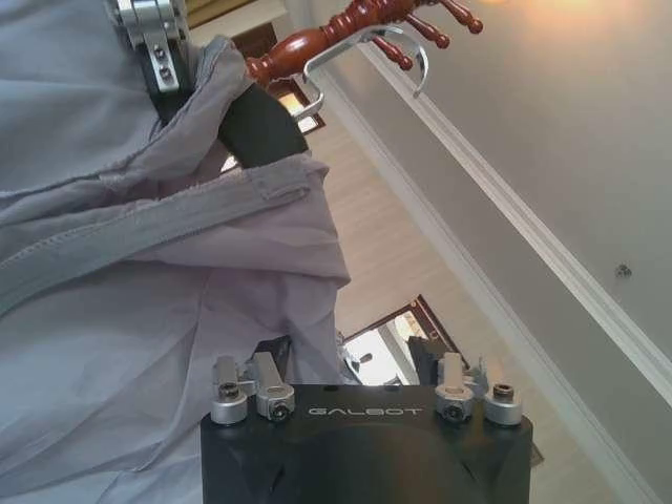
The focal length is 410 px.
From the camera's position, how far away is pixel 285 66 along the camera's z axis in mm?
900

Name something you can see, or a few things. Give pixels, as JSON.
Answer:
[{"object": "pegs", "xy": [427, 30]}]

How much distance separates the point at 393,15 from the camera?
925 millimetres

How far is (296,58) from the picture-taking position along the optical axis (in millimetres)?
893
